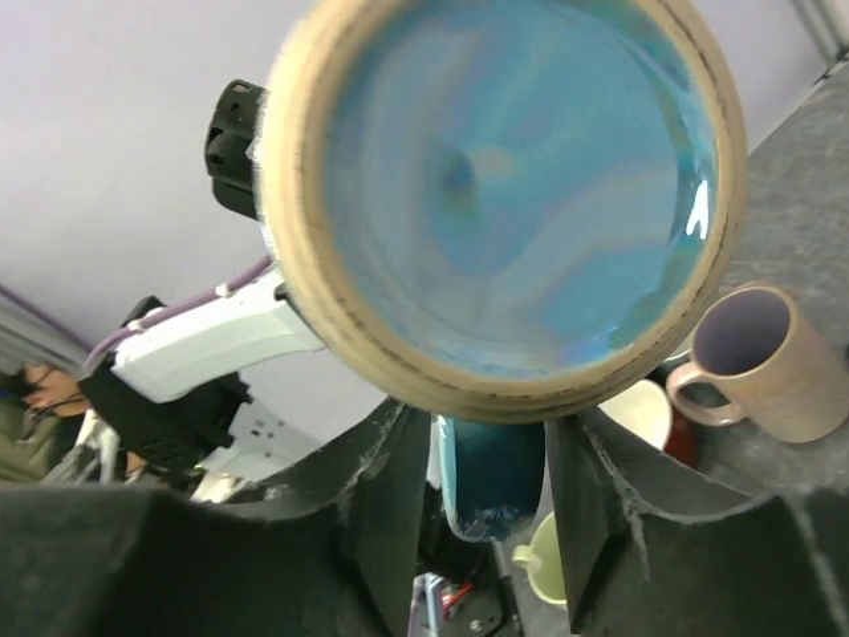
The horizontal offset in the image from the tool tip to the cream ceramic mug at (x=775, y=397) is 0.216 m to the right.
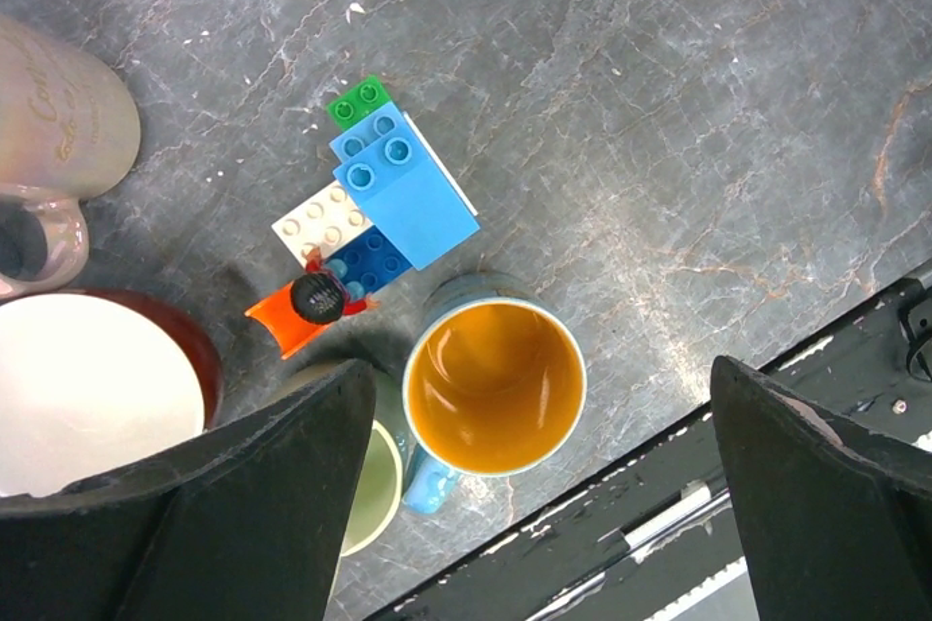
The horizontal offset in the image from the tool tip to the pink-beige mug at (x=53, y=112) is 0.212 m to the left.
